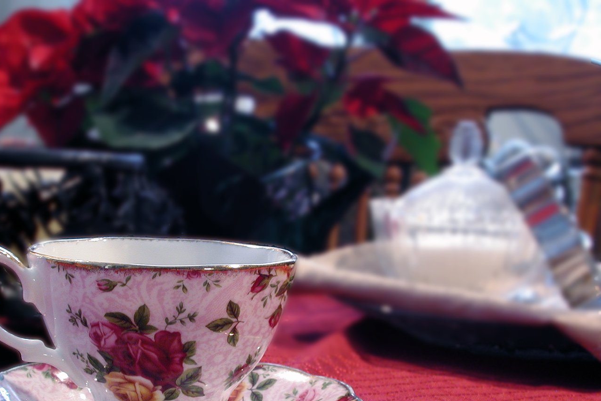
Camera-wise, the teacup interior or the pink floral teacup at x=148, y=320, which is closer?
the pink floral teacup
